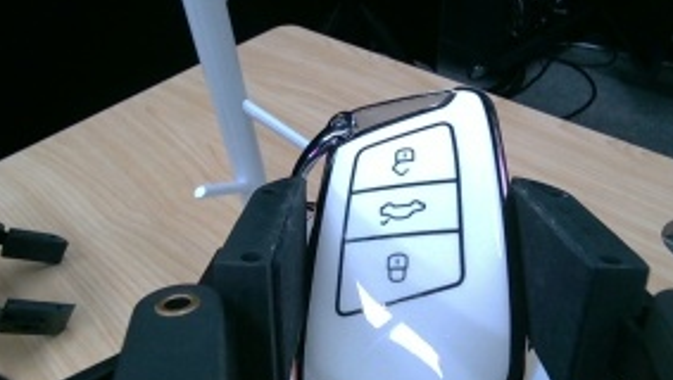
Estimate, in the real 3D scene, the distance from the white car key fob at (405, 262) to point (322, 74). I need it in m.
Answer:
0.51 m
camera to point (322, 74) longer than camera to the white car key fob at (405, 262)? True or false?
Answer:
true
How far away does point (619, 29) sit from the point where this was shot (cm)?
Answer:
156 cm
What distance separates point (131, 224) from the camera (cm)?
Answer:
43 cm
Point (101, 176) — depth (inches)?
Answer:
19 in
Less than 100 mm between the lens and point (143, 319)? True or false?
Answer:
true
